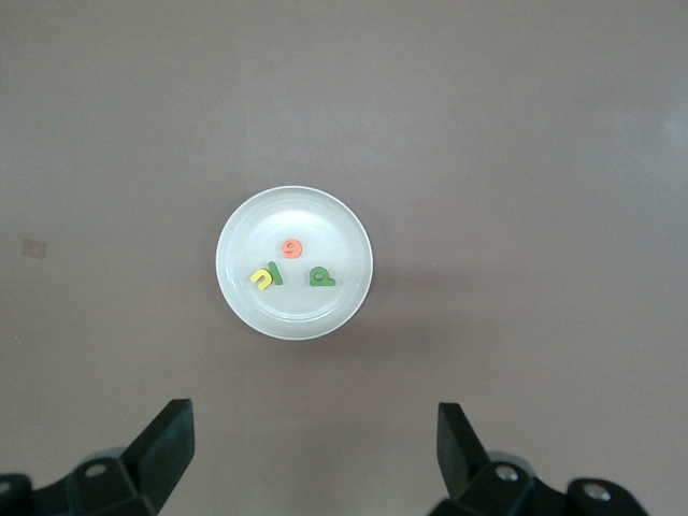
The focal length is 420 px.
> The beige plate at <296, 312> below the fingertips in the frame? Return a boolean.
False.
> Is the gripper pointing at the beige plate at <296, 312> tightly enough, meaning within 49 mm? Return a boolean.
False
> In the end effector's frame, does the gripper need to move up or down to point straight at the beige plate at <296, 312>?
Down.
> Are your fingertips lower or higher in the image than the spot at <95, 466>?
Higher.
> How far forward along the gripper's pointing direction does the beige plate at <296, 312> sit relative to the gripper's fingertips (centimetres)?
38.8 cm.
